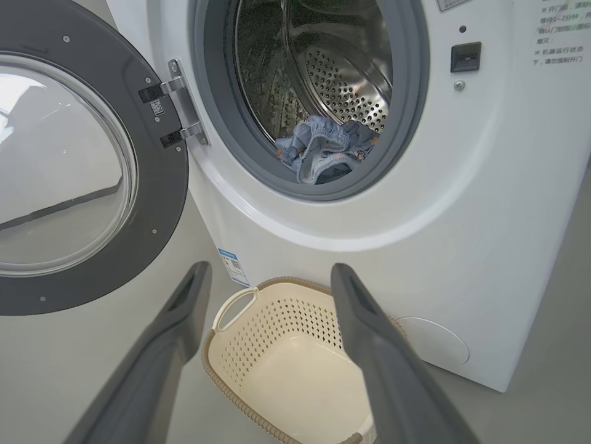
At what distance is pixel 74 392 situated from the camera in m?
0.566

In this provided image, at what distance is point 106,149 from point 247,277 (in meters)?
0.404

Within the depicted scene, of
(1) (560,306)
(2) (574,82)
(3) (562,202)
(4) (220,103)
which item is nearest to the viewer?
(2) (574,82)

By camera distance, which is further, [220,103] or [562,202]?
[220,103]

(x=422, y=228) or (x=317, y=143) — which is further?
(x=317, y=143)

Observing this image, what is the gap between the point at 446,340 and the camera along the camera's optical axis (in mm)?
427

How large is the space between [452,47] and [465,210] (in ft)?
0.489

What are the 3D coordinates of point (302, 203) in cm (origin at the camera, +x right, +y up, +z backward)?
(1.1, 2.9, -47.1)

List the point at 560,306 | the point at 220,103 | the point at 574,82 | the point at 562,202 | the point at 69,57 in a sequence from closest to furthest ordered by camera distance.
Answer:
the point at 574,82, the point at 562,202, the point at 69,57, the point at 220,103, the point at 560,306

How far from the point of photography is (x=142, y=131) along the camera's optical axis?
42.8 centimetres

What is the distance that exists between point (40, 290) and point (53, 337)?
418mm

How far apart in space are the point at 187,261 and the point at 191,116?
52.7cm

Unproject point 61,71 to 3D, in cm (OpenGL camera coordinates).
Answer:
(-29.4, 19.0, -34.0)

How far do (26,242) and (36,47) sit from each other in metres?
0.251

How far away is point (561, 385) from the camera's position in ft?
1.444

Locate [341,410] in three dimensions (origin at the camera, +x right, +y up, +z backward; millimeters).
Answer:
(72, -294, -477)

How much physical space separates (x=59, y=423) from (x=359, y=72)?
91.5cm

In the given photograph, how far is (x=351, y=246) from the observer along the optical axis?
441 mm

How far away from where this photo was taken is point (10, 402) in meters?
0.557

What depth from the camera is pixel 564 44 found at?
20.9cm

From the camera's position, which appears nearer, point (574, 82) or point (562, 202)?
point (574, 82)

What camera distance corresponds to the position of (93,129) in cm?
37.8

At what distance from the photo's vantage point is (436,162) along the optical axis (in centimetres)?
32.0
